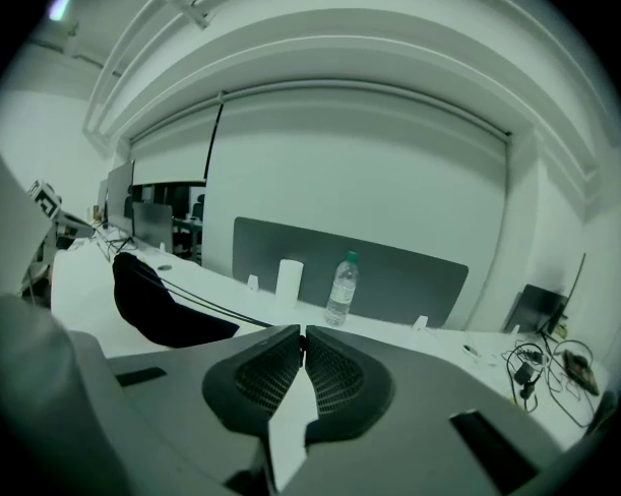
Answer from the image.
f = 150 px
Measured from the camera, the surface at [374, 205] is 0.63m away.
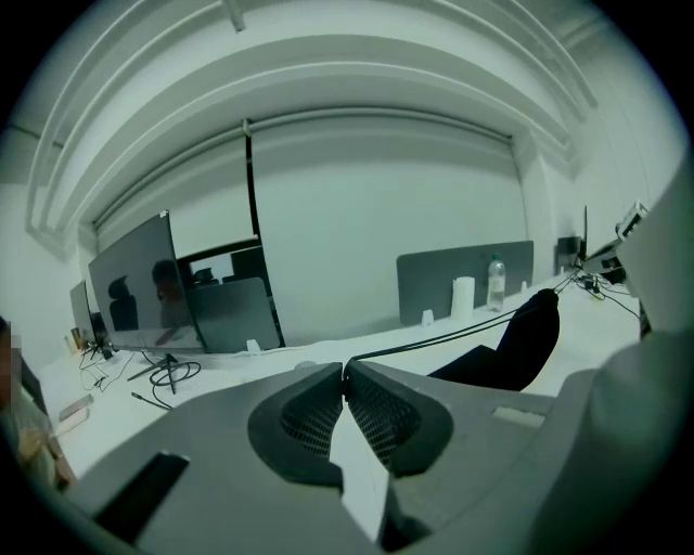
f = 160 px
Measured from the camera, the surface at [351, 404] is 0.10m away.
